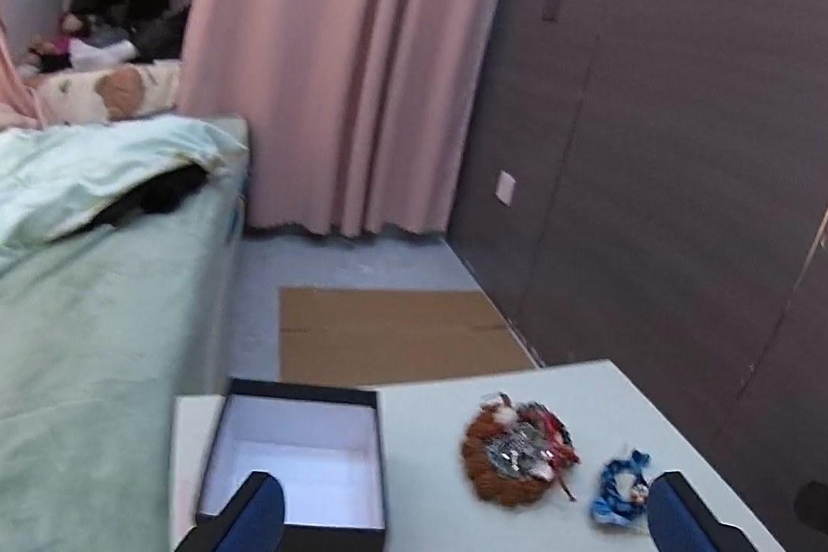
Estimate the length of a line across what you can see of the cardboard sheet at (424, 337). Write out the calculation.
Actual span ≈ 66.4 cm
Opposite edges: (279, 337), (514, 337)
Span in the image = 514 − 279 = 235 px
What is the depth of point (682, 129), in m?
0.793
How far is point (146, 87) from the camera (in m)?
1.205
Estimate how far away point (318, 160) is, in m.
1.492
